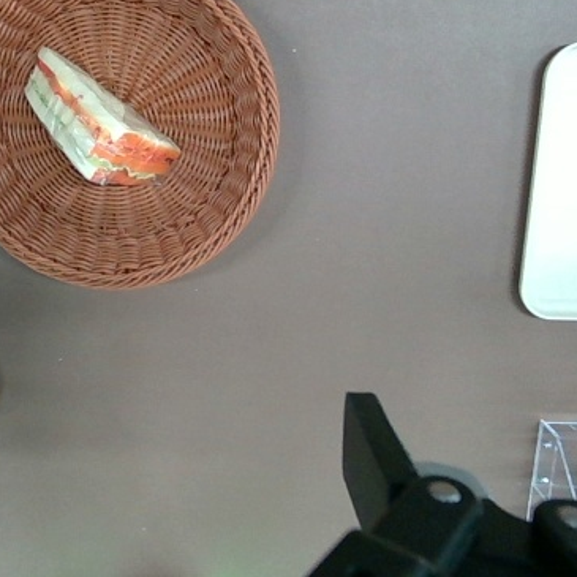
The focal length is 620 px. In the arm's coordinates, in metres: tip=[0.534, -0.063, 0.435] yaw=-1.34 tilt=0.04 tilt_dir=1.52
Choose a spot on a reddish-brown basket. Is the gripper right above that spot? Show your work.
Reddish-brown basket: pixel (177, 244)
Going straight down, the gripper lands at: (214, 193)
Error right in the picture ~ -0.033 m
Error up in the picture ~ -0.044 m
Picture right, in the arm's axes = (cos(yaw), sin(yaw)) = (cos(-1.34), sin(-1.34)) = (0.229, -0.973)
Picture up, in the arm's axes = (-sin(yaw), cos(yaw)) = (0.973, 0.229)
Move = error right * picture right + error up * picture up = -0.033 * (0.229, -0.973) + (-0.044) * (0.973, 0.229) = (-0.050, 0.022) m
New position = tip + move = (0.534, -0.063) + (-0.050, 0.022) = (0.484, -0.041) m
Distance to move = sqrt((-0.050)**2 + 0.022**2) = 0.055 m
Lined up (within 0.02 m)? 0.055 >= 0.02, so no
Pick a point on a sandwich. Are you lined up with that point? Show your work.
Sandwich: pixel (100, 117)
Going straight down, the gripper lands at: (214, 193)
Error right in the picture ~ -0.082 m
Error up in the picture ~ 0.072 m
Picture right, in the arm's axes = (cos(yaw), sin(yaw)) = (cos(-1.34), sin(-1.34)) = (0.229, -0.973)
Picture up, in the arm's axes = (-sin(yaw), cos(yaw)) = (0.973, 0.229)
Move = error right * picture right + error up * picture up = -0.082 * (0.229, -0.973) + 0.072 * (0.973, 0.229) = (0.051, 0.096) m
New position = tip + move = (0.534, -0.063) + (0.051, 0.096) = (0.585, 0.033) m
Distance to move = sqrt(0.051**2 + 0.096**2) = 0.109 m
Lined up (within 0.02 m)? 0.109 >= 0.02, so no
